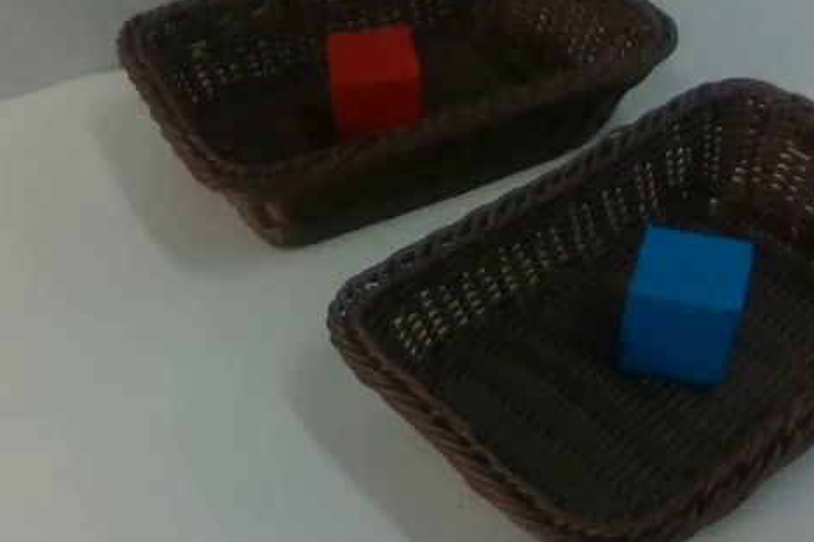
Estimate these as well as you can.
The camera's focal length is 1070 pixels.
Q1. Ignore everything else; how wide is the small blue cube at column 687, row 293? Tell me briefly.
A1. About 4.9 centimetres, judging by the image.

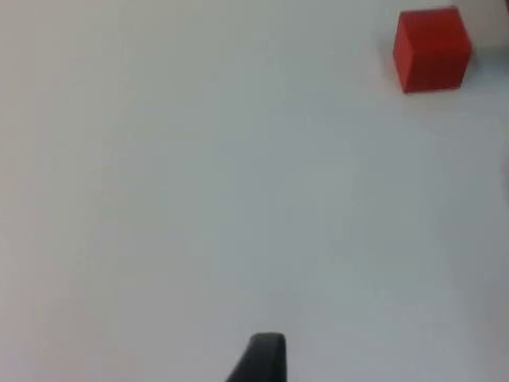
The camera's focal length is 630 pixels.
Q2. Ignore everything else; how wide is the red cube at column 431, row 47? Tell me briefly.
A2. About 6.7 centimetres, judging by the image.

